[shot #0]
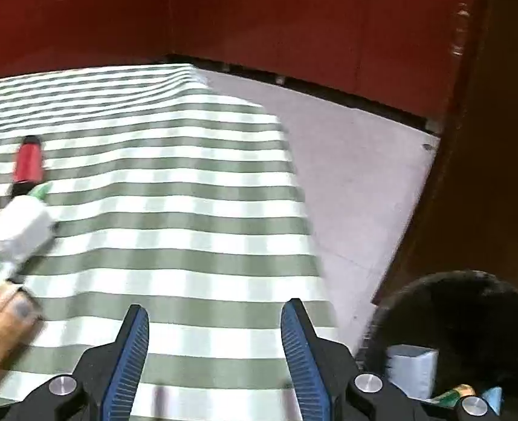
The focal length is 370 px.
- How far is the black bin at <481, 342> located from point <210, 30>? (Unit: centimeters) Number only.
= 188.6
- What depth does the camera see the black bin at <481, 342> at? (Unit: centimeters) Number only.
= 27.9
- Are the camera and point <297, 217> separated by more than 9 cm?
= yes
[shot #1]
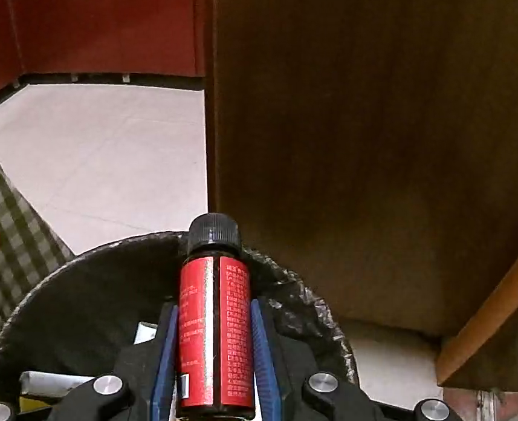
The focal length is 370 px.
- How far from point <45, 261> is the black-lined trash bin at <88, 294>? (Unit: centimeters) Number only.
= 17.9
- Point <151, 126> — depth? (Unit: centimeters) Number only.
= 143.9
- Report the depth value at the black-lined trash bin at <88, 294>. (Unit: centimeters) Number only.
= 24.2
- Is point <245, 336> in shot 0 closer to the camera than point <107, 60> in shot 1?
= yes
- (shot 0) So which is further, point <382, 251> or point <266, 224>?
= point <382, 251>
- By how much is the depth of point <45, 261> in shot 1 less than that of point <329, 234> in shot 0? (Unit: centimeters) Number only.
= 71.5
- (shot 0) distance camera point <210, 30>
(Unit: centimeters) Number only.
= 177.3
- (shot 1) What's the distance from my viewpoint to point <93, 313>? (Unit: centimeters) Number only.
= 24.5
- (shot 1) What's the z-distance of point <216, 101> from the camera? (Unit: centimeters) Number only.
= 48.7
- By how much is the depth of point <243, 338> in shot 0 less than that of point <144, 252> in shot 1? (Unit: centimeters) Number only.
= 10.5
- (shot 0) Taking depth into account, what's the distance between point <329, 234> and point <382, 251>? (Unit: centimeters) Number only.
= 16.4
